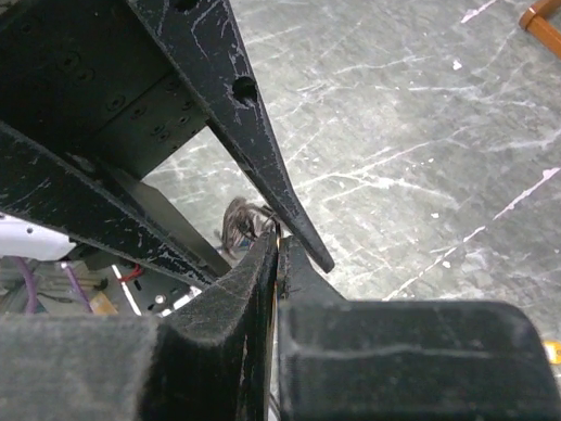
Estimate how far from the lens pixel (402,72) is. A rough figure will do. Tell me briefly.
Looking through the camera, pixel (402,72) is about 56 cm away.
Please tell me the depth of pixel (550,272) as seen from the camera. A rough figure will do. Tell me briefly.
The photo places pixel (550,272) at a depth of 47 cm.
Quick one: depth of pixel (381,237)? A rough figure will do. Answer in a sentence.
The estimated depth of pixel (381,237) from the camera is 52 cm.
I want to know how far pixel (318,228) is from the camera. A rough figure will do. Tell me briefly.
The scene depth at pixel (318,228) is 54 cm.
